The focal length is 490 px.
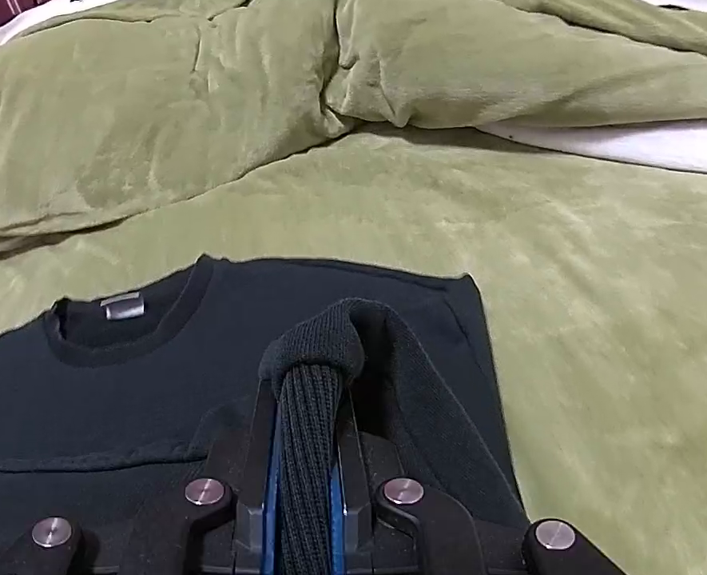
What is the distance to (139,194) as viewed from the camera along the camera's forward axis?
50.3 cm

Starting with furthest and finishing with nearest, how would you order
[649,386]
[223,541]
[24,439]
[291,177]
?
[291,177], [24,439], [649,386], [223,541]

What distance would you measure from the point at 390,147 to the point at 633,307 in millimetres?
284

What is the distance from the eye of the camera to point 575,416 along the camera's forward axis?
9.76 inches

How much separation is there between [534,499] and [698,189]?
30.1 centimetres

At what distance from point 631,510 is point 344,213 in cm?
31.8

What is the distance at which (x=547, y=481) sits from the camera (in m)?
0.226

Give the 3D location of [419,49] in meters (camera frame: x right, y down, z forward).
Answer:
(0.066, -0.221, 0.423)

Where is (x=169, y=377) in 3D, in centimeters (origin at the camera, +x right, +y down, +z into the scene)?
(-12.7, 6.4, 32.3)

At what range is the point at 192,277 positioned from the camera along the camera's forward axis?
390 millimetres

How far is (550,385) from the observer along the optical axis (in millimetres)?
266

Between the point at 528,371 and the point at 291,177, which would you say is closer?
the point at 528,371

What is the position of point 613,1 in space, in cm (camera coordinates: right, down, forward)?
(28.4, -29.4, 40.3)

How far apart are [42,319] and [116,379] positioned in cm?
14.1

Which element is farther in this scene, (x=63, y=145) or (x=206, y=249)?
(x=63, y=145)

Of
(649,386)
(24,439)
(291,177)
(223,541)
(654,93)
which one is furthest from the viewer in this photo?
(291,177)

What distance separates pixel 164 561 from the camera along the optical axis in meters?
0.062

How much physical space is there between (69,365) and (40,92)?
0.390m

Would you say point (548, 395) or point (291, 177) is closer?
point (548, 395)

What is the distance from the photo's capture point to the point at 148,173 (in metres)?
0.503

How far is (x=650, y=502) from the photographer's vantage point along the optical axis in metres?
0.200

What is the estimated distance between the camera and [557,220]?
1.158 ft

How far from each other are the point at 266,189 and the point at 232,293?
0.480ft
